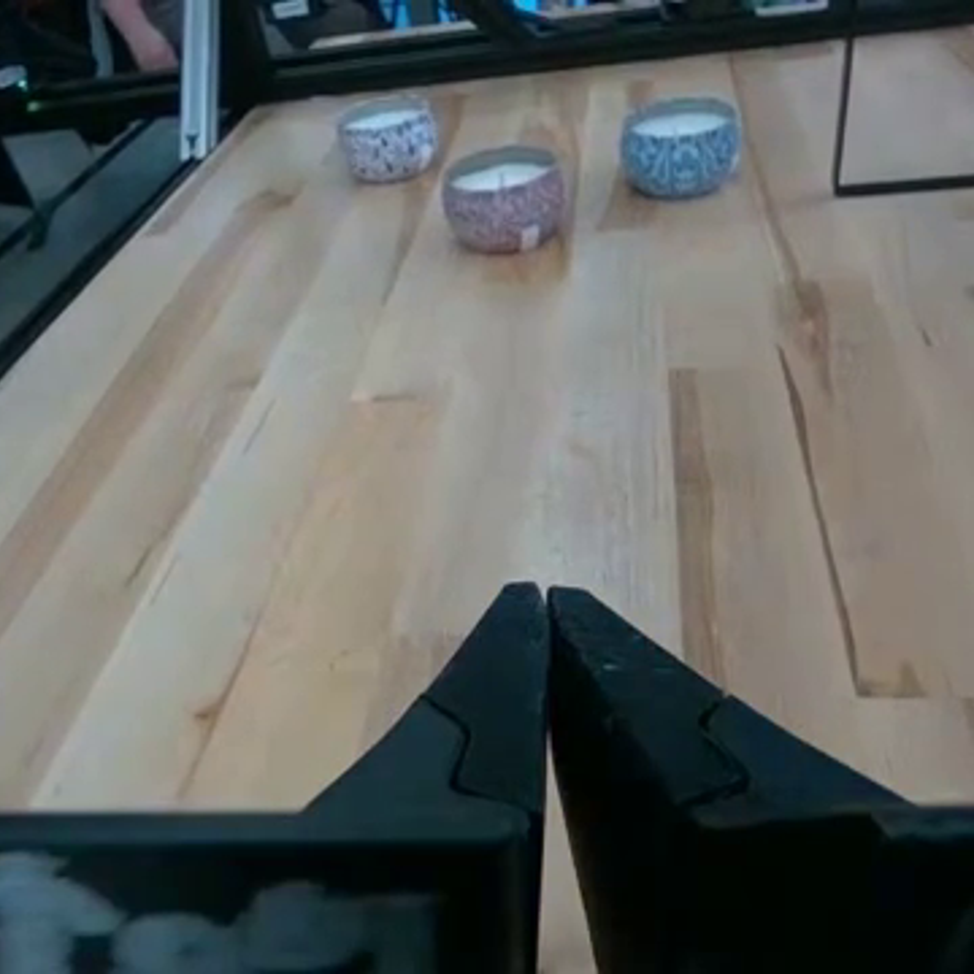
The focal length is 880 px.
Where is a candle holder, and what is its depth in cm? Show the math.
Location: (388, 131)
Opposite edges: (343, 147), (436, 131)
Apparent span = √((436 - 343)² + (147 - 131)²) = 94 px
Real span ≈ 5.8 cm
Distance = focal length · real span / apparent span = 880 · 5.8 / 94 = 54.3 cm
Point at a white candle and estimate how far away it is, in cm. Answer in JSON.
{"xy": [509, 174], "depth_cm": 44.9}
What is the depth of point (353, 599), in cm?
28.5
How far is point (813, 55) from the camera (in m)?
0.61
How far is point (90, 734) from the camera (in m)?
0.26
